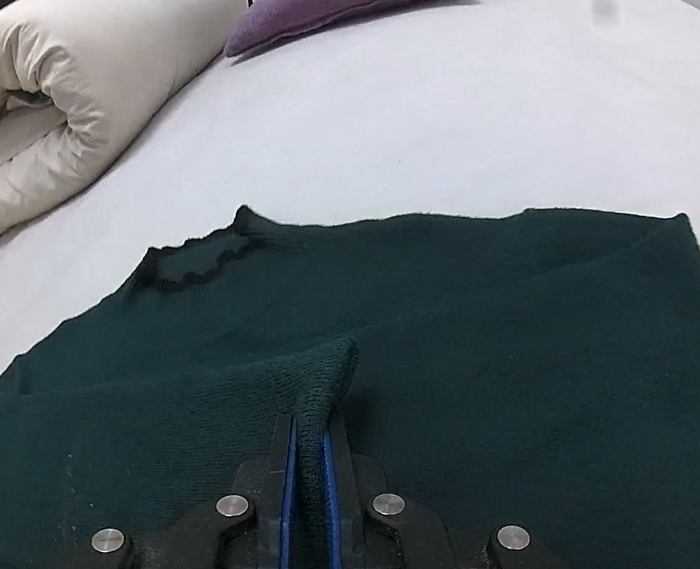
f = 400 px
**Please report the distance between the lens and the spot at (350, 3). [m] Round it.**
0.50 m

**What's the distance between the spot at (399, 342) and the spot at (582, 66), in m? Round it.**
0.31 m

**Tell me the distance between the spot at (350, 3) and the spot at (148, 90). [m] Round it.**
0.33 m

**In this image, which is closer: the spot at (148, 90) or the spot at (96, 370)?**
the spot at (96, 370)

